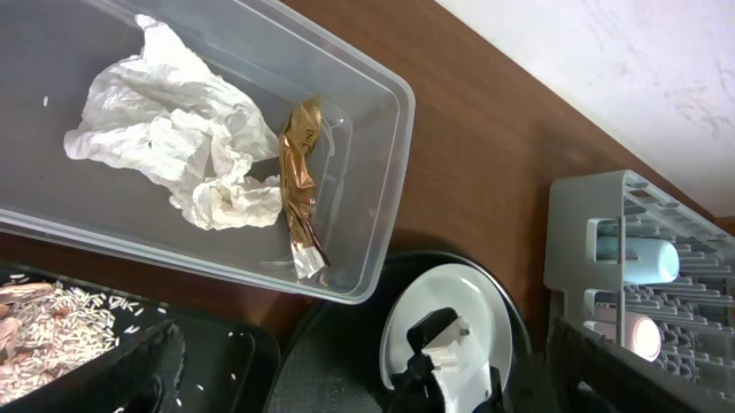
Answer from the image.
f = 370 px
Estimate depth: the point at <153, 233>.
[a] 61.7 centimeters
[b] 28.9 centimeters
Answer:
[b] 28.9 centimeters
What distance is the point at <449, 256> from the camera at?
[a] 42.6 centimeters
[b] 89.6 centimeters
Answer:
[a] 42.6 centimeters
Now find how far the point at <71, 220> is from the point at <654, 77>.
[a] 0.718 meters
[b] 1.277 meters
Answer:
[a] 0.718 meters
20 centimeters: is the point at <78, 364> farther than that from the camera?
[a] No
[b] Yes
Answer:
[b] Yes
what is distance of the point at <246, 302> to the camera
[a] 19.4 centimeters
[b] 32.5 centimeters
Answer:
[b] 32.5 centimeters
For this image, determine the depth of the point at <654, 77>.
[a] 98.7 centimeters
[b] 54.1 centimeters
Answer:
[b] 54.1 centimeters
